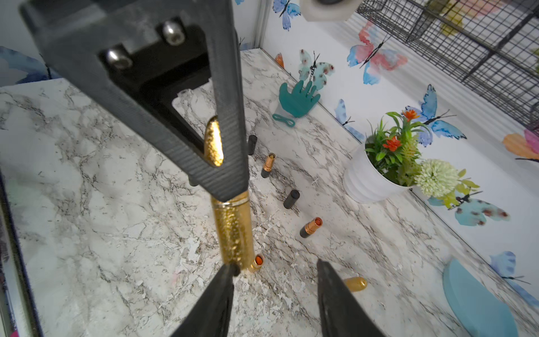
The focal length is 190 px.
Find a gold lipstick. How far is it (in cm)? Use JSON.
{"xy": [231, 212], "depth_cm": 8.9}
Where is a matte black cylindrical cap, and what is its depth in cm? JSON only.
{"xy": [292, 197], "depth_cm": 36.8}
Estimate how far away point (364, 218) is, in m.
0.44
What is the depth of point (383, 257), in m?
0.40
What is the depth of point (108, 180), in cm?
33.5
